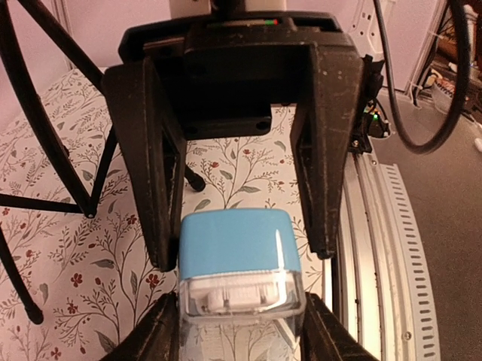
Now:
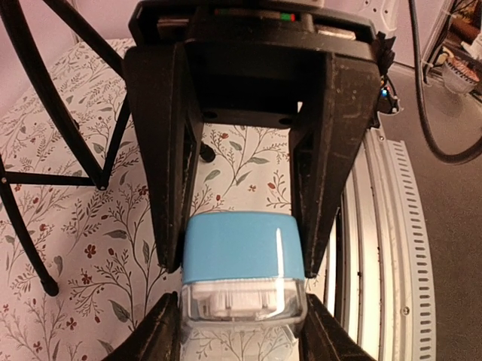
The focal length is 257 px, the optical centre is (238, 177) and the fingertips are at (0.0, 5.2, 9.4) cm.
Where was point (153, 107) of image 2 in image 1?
[129, 111]
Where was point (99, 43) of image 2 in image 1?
[92, 70]
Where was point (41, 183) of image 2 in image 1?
[29, 208]
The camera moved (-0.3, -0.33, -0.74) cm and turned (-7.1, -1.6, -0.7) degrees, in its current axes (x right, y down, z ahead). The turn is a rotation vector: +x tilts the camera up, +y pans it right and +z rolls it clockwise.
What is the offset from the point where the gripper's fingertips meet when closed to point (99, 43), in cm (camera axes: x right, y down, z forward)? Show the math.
In image 1: (92, 70)
Lens distortion: too large to triangulate
Depth ≈ 17.2 cm
Right of the camera ≈ -11.5 cm
Down from the camera ≈ -11.1 cm
From the fingertips = (right, down, depth) - fingertips = (-11.5, -11.1, 17.2) - (0.0, 5.2, 9.4) = (-11.5, -16.3, 7.8) cm
If I closed now, would that point be between the fingertips? no
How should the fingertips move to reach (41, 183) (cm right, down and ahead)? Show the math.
In image 1: (29, 208)
Lens distortion: too large to triangulate
Depth ≈ 21.1 cm
Right of the camera ≈ -20.3 cm
Down from the camera ≈ 0.7 cm
From the fingertips = (right, down, depth) - fingertips = (-20.3, 0.7, 21.1) - (0.0, 5.2, 9.4) = (-20.3, -4.5, 11.7) cm
If I closed now, would that point be between the fingertips? no
